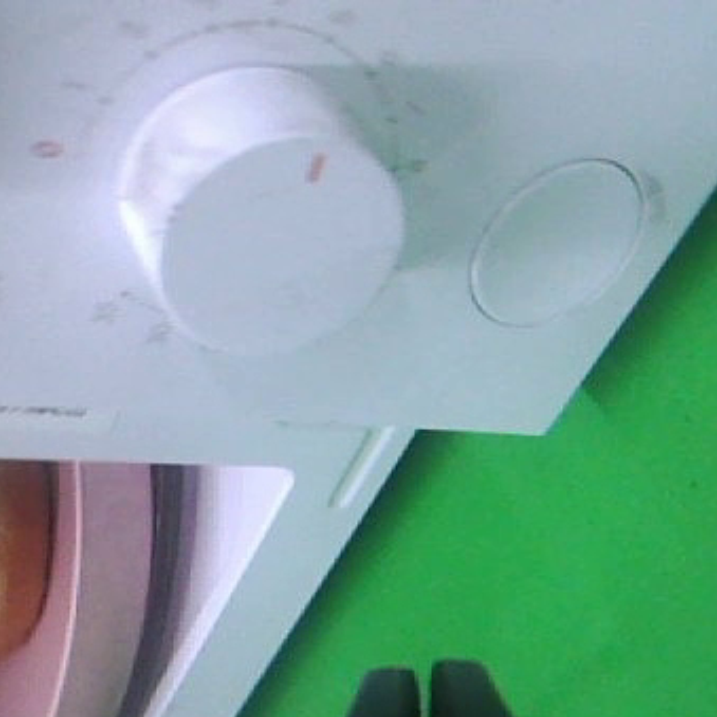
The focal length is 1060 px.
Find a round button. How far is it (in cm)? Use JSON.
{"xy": [561, 248], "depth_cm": 18.3}
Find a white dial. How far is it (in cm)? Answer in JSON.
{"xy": [261, 201], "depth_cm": 13.2}
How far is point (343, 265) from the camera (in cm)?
14.5
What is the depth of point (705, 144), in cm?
18.2
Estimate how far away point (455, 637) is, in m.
0.271
